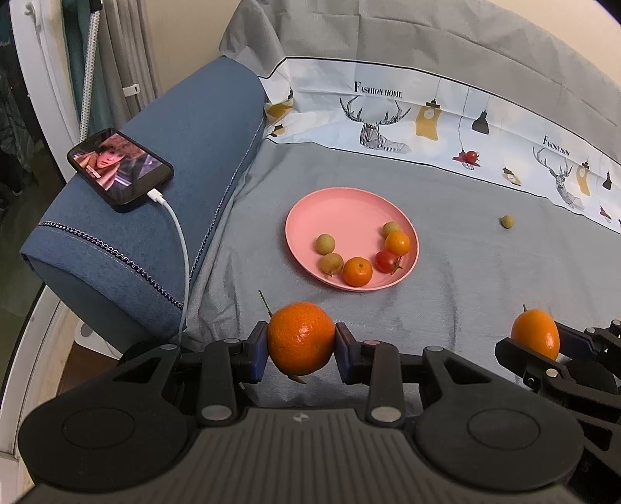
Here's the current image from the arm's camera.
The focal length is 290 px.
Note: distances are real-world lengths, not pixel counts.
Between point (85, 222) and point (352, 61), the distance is 66.4 centimeters.
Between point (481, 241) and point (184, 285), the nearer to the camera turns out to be point (184, 285).
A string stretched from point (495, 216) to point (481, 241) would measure 10.0 centimeters.
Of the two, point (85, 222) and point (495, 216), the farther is point (495, 216).
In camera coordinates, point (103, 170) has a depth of 25.5 centimeters.
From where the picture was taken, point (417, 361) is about 9.5 centimeters away.
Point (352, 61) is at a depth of 58.1 centimeters.
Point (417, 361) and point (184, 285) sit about 26.8 centimeters from each other.
